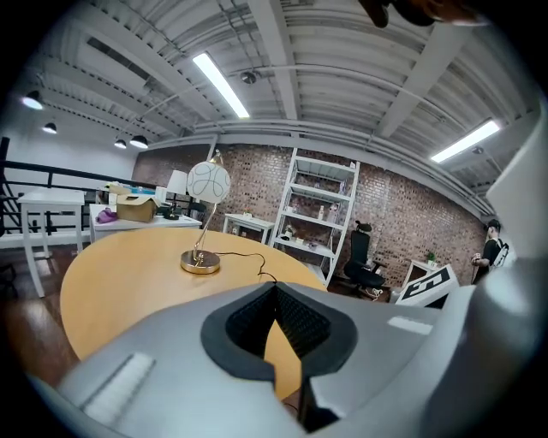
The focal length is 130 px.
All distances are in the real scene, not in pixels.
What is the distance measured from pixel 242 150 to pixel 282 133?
0.968m

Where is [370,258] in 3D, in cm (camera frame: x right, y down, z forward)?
(184.3, 78.1, 207.0)

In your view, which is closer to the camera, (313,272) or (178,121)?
(313,272)

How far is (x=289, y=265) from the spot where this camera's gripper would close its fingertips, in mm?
590

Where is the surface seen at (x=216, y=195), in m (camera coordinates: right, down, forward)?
(-0.162, -0.064, 0.342)

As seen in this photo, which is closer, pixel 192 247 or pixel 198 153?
pixel 192 247

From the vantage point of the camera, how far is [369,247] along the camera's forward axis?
6.833 feet

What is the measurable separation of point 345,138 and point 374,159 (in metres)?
0.789

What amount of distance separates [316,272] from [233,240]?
1732mm

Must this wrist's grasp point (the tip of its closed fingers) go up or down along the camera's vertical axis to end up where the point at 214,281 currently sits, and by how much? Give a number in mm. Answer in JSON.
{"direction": "down", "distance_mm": 152}

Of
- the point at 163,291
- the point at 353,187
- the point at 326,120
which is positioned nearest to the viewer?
the point at 163,291

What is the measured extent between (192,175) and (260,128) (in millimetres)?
2638

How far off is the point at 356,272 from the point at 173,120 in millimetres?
5570

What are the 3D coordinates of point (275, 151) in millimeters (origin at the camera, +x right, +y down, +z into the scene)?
(33, -1403, 2552)

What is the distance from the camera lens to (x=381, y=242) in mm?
2023

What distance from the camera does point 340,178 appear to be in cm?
208.7

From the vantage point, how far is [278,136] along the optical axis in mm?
2518

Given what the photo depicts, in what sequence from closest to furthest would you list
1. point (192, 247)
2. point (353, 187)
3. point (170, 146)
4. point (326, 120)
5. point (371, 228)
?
point (192, 247) → point (353, 187) → point (371, 228) → point (326, 120) → point (170, 146)

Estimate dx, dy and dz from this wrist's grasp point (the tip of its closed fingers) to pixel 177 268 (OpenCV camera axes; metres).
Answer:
(-0.338, 0.120, 0.258)

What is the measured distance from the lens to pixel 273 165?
2559mm

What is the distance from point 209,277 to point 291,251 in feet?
7.111

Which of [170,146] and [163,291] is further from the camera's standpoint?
[170,146]

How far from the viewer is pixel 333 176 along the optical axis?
2.131 meters

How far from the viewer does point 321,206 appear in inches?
68.96

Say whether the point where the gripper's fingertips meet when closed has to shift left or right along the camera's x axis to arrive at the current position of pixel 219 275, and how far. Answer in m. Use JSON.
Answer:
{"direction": "left", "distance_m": 0.197}

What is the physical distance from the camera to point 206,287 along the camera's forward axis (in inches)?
13.00

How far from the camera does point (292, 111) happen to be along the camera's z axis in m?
1.718
